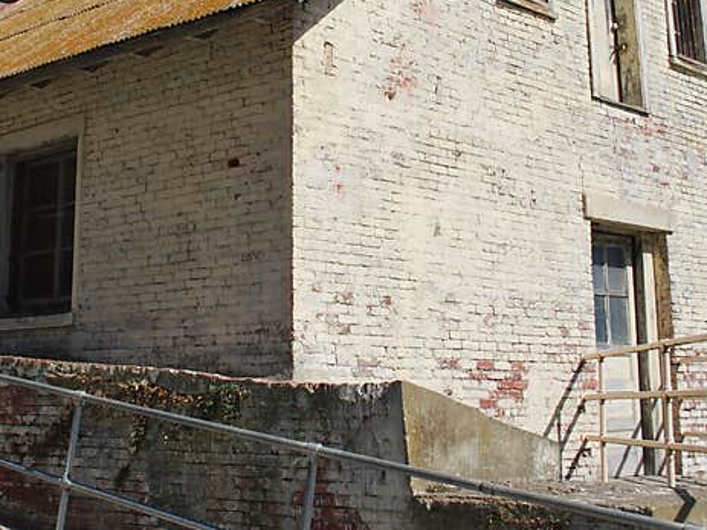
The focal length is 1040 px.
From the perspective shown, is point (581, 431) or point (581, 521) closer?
point (581, 521)

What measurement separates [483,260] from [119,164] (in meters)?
3.42

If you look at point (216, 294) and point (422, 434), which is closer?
point (422, 434)

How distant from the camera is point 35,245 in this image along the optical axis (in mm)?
10460

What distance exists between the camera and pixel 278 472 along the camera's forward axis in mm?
7388

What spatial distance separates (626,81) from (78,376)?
7026 mm

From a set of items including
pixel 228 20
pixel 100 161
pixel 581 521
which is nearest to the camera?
pixel 581 521

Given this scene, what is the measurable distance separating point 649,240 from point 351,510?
18.6 ft

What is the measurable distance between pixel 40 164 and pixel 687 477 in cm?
715

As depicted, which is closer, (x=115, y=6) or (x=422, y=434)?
(x=422, y=434)

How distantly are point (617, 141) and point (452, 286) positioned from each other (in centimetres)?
313

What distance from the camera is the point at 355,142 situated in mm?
8554

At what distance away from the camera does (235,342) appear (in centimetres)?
825

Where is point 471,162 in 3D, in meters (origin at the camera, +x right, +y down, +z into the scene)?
(1.07, -0.93, 9.45)

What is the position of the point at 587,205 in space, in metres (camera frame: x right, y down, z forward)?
(2.34, -0.60, 10.49)

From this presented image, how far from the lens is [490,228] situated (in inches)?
374

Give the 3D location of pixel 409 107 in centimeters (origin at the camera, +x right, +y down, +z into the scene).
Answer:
(49, -138, 904)

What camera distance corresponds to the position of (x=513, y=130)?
9940mm

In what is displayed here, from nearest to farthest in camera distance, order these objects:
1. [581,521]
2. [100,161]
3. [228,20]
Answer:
[581,521] < [228,20] < [100,161]

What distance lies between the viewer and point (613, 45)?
38.8ft

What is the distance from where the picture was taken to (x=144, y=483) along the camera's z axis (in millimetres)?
7953

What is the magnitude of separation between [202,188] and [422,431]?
3.02 m

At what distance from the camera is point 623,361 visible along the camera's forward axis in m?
10.8
